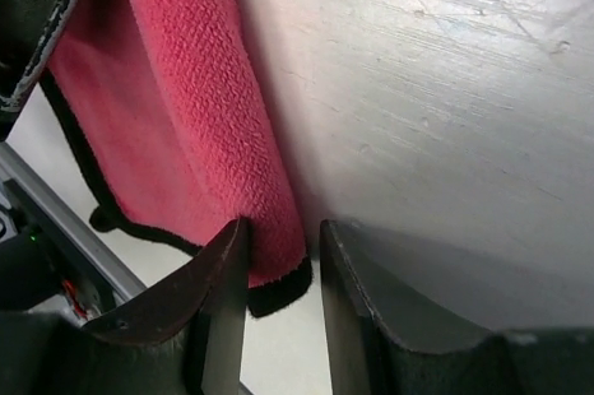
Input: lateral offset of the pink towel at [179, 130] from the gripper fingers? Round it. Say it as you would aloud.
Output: Left: one inch
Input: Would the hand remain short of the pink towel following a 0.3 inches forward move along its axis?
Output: Yes
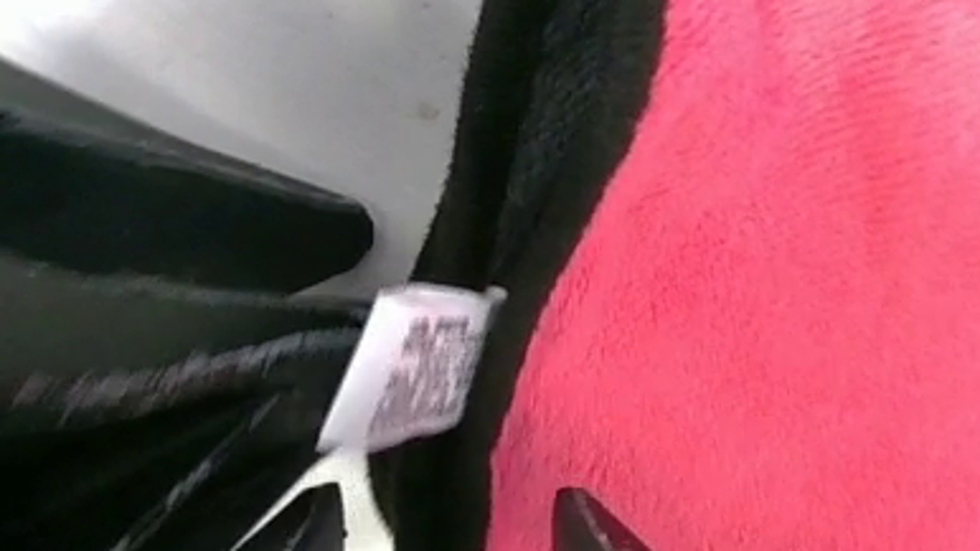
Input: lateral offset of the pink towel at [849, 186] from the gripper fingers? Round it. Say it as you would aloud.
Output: Right: two inches
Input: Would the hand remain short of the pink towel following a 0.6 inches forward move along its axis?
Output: Yes
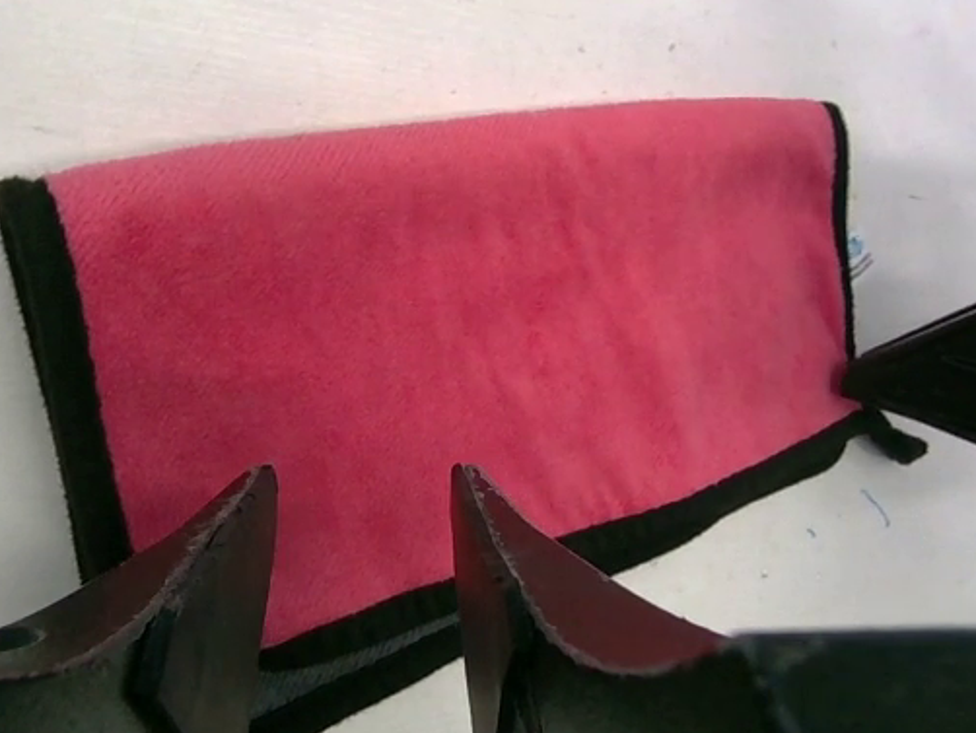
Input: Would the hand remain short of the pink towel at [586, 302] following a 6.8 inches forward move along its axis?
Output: No
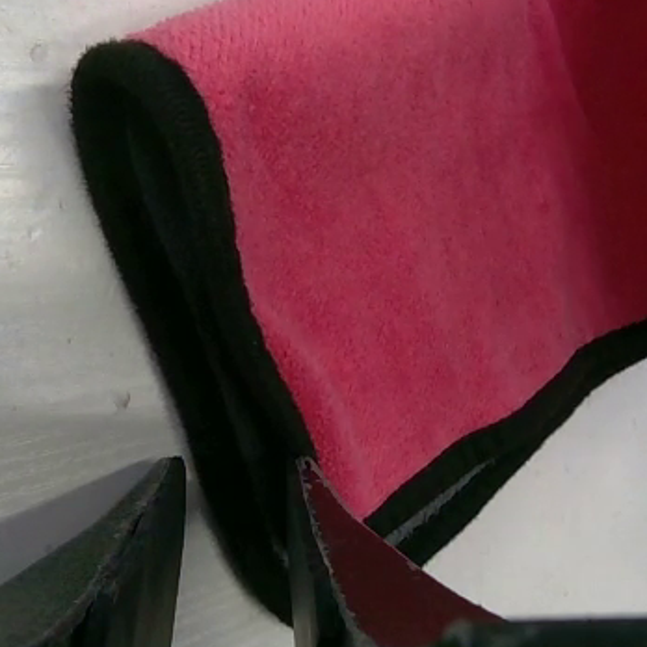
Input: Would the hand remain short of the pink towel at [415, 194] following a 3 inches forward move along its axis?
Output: No
